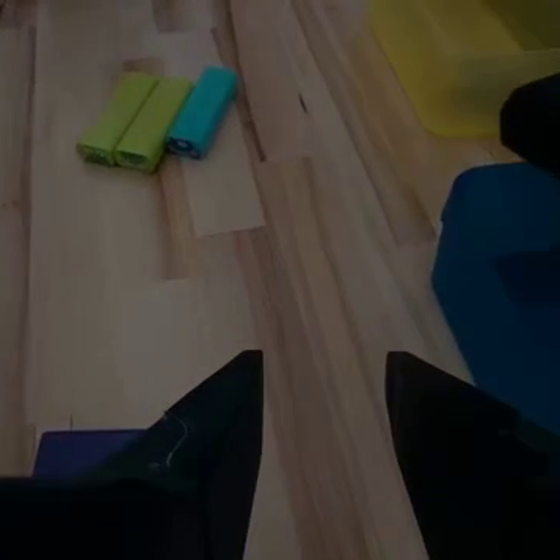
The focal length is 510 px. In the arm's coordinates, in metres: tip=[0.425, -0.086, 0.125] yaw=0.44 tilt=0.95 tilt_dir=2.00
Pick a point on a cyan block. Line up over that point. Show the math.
Cyan block: pixel (204, 110)
Where the gripper would land: (300, 500)
Offset right in the picture ≈ -0.057 m
Offset up in the picture ≈ 0.234 m
Picture right, in the arm's axes = (cos(yaw), sin(yaw)) = (cos(0.44), sin(0.44)) = (0.905, 0.426)
Picture up, in the arm's axes = (-sin(yaw), cos(yaw)) = (-0.426, 0.905)
Move = offset right × picture right + offset up × picture up = -0.057 × (0.905, 0.426) + 0.234 × (-0.426, 0.905) = (-0.151, 0.187) m
Target = tip + move = (0.425, -0.086) + (-0.151, 0.187) = (0.274, 0.101) m
Length of the move = √((-0.151)² + 0.187²) = 0.240 m
Lined up before the move (within 0.02 m)? 0.240 ≥ 0.02, so no
